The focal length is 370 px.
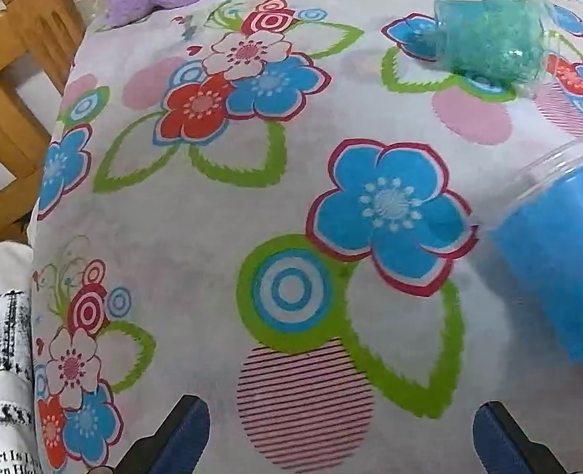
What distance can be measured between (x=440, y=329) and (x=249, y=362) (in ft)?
0.280

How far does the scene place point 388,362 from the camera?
5.73 inches

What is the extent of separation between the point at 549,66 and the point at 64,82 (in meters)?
0.555

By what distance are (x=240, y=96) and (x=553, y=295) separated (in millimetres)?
218

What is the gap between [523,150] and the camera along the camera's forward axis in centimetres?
19.3

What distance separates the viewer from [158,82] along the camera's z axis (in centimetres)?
26.6

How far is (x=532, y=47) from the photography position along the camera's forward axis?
175 mm

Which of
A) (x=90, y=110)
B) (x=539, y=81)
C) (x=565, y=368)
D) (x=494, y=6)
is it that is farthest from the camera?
(x=90, y=110)

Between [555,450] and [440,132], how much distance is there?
0.184m

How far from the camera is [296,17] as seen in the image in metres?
0.292

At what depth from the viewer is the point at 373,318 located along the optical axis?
15.6 cm

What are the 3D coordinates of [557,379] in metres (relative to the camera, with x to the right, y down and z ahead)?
(0.122, 0.062, 0.129)

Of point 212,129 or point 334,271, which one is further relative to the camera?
point 212,129

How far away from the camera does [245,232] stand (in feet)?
0.609

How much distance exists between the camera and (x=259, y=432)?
5.44 inches

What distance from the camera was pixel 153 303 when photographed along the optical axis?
0.569 ft

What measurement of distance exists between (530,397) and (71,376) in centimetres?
22.7

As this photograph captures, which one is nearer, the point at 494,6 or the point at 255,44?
the point at 494,6

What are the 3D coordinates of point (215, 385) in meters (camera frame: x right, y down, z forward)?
(-0.035, 0.064, 0.150)

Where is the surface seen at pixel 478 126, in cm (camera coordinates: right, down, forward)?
(11.3, -7.4, 20.5)

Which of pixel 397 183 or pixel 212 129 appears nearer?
pixel 397 183

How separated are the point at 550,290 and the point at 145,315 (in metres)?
0.184

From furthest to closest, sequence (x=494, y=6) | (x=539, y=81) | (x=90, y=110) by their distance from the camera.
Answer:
(x=90, y=110), (x=539, y=81), (x=494, y=6)
